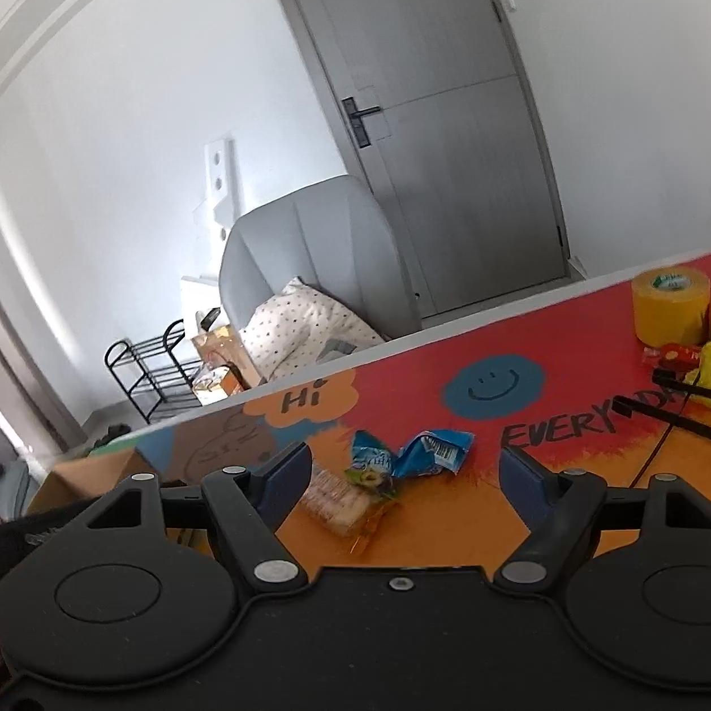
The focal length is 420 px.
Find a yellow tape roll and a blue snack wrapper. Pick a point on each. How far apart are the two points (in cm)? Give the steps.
Yellow tape roll: pixel (670, 296), depth ≈ 30.8 cm
Blue snack wrapper: pixel (431, 451), depth ≈ 30.7 cm
Difference across the image ≈ 24.2 cm
Depth difference = 30.8 - 30.7 = 0.1 cm
Total distance = √(difference across the image² + depth difference²) = √(24.2² + 0.1²) = 24.2 cm
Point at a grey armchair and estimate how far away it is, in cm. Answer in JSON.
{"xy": [327, 235], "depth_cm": 99.4}
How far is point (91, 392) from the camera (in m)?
2.365
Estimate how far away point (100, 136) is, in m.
1.530
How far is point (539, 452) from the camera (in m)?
0.296
